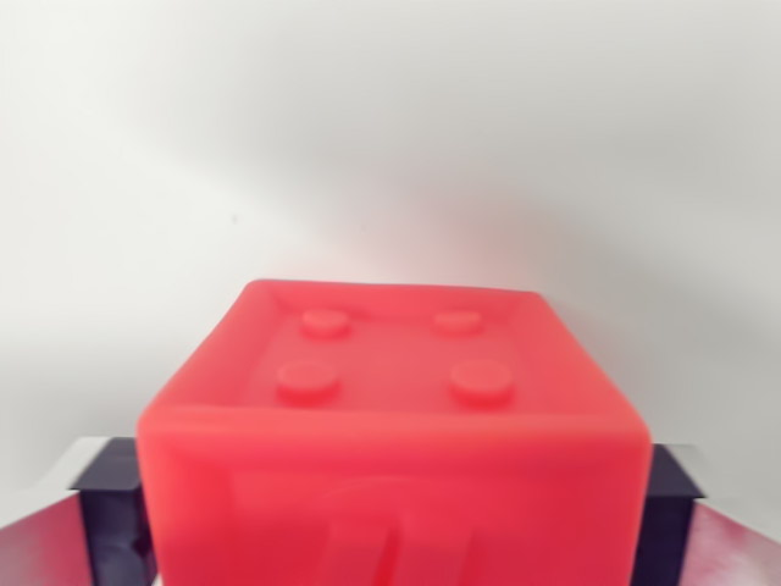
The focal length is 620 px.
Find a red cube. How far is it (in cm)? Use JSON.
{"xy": [354, 434], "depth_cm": 6.8}
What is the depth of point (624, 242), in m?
0.107
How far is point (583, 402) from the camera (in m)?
0.075
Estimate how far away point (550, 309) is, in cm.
10.4
